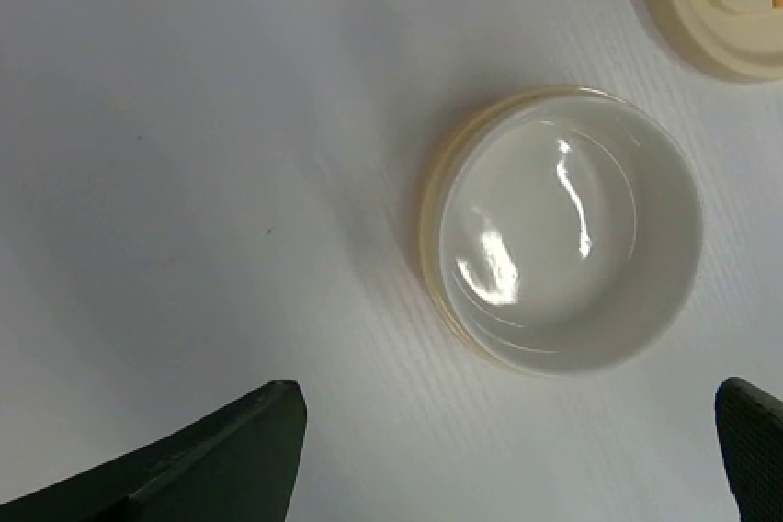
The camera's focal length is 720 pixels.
### Would you mind estimating how wide the cream bowl at (559, 214) is?
0.112 metres.

